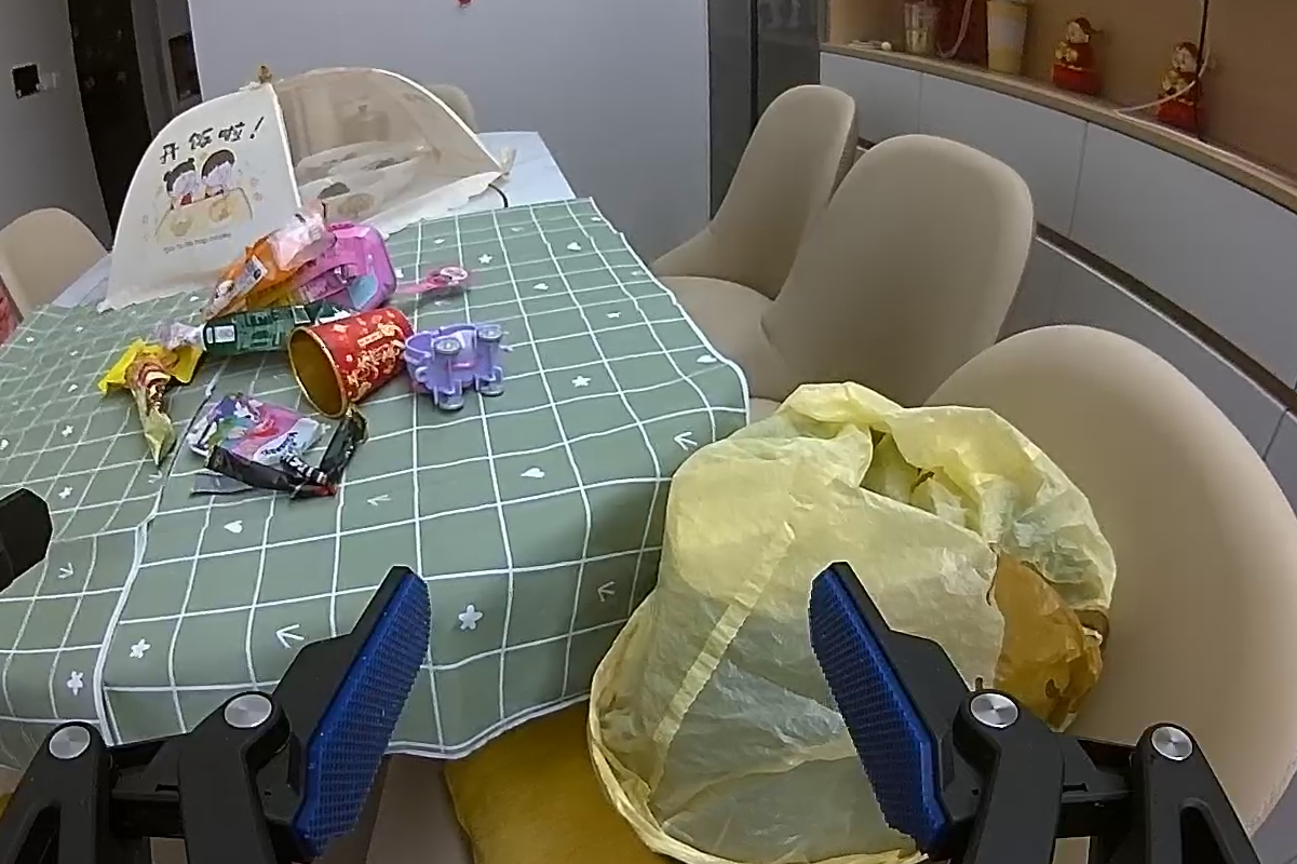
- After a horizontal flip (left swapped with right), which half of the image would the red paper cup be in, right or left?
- right
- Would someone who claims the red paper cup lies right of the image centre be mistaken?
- yes
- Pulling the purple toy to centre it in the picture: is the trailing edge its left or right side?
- left
